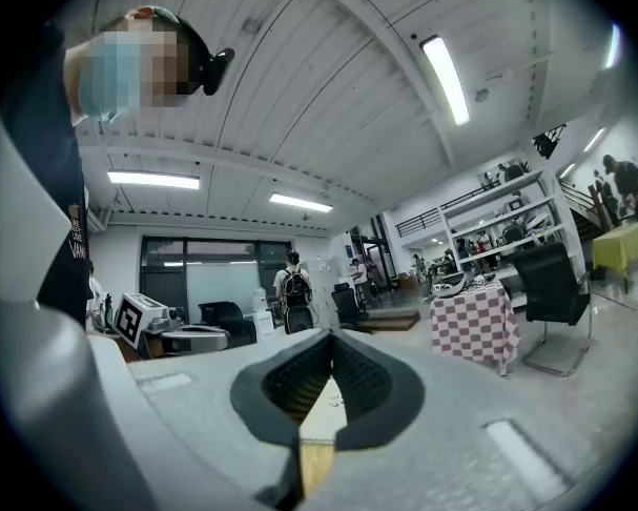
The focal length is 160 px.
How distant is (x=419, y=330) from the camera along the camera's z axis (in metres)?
2.351

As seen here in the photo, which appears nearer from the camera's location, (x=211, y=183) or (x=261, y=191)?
(x=211, y=183)

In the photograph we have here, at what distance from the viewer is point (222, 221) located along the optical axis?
10.712 ft

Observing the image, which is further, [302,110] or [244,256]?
[244,256]

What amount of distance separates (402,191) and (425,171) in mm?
693

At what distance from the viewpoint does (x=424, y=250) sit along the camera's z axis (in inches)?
215.27

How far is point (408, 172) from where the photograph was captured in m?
2.747

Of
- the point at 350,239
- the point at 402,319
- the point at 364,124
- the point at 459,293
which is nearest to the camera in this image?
the point at 459,293

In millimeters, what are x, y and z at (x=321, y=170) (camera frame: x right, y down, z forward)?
(23, -1414, 2458)

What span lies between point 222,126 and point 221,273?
9.644ft

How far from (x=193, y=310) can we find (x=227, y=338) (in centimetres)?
370.6

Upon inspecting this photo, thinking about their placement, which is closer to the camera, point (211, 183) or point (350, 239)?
point (211, 183)

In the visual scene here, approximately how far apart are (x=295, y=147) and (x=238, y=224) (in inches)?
92.16

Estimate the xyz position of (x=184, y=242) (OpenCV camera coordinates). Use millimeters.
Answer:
(-3007, -270, 2989)

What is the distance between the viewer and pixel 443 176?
2522mm

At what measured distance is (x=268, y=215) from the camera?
357.5cm

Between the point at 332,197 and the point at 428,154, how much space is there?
209.6cm

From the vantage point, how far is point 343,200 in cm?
350.7

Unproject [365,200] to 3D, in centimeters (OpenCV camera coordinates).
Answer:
(106.9, -128.7, 347.4)

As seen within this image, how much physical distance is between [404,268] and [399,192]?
2.996 m

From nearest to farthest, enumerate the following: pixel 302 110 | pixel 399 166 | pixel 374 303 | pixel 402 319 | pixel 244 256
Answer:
pixel 302 110 → pixel 399 166 → pixel 402 319 → pixel 244 256 → pixel 374 303

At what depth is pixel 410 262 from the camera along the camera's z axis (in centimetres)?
538.6

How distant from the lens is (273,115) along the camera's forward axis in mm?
1394
